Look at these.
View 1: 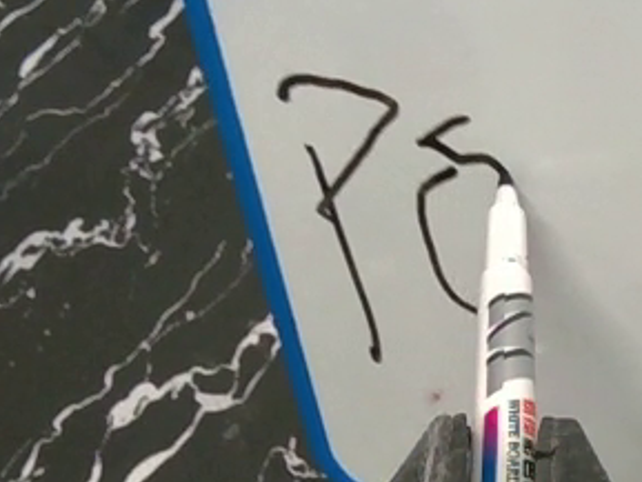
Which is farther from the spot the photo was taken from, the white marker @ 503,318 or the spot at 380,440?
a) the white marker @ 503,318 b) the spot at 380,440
b) the spot at 380,440
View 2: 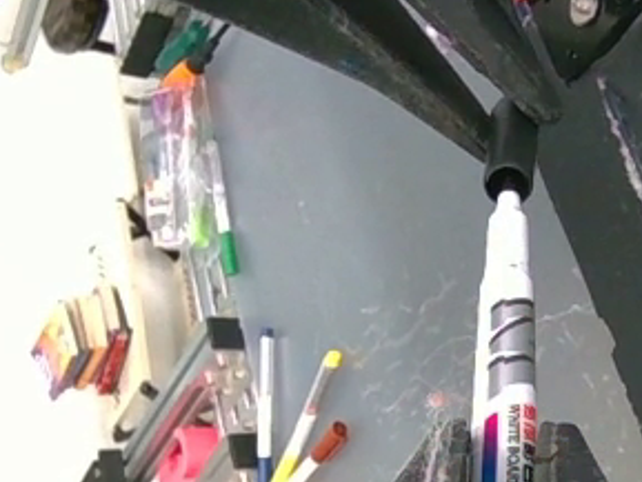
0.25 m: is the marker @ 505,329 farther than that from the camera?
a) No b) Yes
a) No
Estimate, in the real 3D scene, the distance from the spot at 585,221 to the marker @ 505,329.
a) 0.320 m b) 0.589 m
a) 0.320 m
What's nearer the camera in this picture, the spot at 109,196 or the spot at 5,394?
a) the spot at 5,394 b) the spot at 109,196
a) the spot at 5,394
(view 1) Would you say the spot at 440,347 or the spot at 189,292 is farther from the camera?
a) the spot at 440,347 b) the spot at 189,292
b) the spot at 189,292
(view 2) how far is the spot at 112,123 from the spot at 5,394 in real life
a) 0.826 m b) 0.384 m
a) 0.826 m
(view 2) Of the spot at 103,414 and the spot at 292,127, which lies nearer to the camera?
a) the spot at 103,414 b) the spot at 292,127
b) the spot at 292,127
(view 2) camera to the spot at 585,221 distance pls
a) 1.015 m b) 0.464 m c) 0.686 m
b) 0.464 m
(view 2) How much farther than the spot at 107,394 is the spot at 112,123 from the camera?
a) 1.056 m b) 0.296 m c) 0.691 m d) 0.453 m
d) 0.453 m
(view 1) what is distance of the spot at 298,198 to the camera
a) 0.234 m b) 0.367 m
a) 0.234 m
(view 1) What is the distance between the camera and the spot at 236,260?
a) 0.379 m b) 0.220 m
a) 0.379 m
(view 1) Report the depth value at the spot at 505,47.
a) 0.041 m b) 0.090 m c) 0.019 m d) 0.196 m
d) 0.196 m
